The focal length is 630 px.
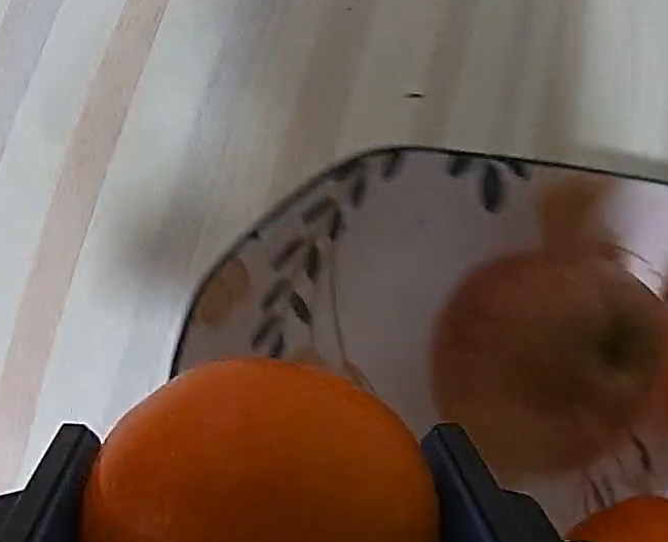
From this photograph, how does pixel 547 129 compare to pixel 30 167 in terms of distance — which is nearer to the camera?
pixel 30 167

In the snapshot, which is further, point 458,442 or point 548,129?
point 548,129

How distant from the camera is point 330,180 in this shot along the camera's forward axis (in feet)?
0.543

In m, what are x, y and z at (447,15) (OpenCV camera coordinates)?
(0.041, -0.088, 0.205)

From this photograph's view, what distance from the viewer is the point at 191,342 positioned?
0.157 metres

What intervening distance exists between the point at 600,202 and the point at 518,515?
0.435ft

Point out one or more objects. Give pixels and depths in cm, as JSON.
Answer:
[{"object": "blurred apple", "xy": [547, 357], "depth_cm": 19.9}, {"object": "orange", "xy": [259, 527], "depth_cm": 8.3}, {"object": "leaf-patterned plate", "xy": [305, 229], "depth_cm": 17.1}]

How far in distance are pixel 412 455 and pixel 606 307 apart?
0.434ft

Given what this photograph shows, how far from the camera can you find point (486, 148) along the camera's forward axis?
207 millimetres

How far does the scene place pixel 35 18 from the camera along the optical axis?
0.177m

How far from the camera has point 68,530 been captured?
0.087 m

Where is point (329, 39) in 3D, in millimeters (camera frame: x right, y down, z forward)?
(0, -76, 197)

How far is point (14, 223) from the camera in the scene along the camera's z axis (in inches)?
6.92

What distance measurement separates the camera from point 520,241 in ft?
0.637

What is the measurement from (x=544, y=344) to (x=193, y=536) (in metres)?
0.146

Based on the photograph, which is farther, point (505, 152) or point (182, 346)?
point (505, 152)

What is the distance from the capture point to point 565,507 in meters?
0.202

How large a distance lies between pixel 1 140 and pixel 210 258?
7.7 cm
